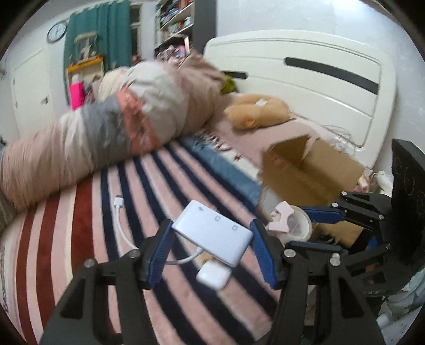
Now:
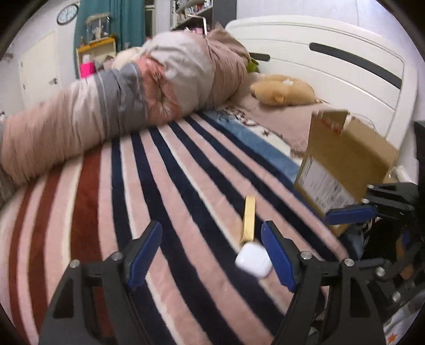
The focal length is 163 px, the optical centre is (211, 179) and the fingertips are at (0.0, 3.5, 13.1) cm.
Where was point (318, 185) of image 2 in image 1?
[274, 209]
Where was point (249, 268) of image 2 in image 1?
[208, 282]
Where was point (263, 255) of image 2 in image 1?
[219, 271]
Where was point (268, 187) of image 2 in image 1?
[231, 212]
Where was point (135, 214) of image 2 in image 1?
[122, 238]
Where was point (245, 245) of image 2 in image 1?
[204, 264]
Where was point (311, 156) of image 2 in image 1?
[266, 185]
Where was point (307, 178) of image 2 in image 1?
[265, 203]
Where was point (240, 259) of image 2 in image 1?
[202, 274]
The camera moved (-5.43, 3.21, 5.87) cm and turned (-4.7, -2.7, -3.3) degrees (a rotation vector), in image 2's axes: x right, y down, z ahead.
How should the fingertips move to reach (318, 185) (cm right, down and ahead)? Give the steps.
Same point in image 1: (274, 209)
Lens distortion: too large to triangulate
Depth by eye ≈ 25.2 cm
Right of the camera ≈ 19.5 cm
Down from the camera ≈ 1.1 cm
From the fingertips = (right, down, depth) - fingertips = (19.5, 1.1, 25.2) - (0.0, 3.5, 13.1) = (19.5, -2.4, 12.1) cm
Would closing now pinch that exact spot? no
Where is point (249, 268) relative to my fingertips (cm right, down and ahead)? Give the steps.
Same point in image 1: (208, 282)
Lens distortion: too large to triangulate
Depth by eye ≈ 19.1 cm
Right of the camera ≈ 5.0 cm
Down from the camera ≈ 11.9 cm
From the fingertips = (right, down, depth) - fingertips = (5.0, 11.9, 19.1) - (0.0, 3.5, 13.1) = (5.0, 8.4, 6.0) cm
Would closing now pinch that exact spot? no
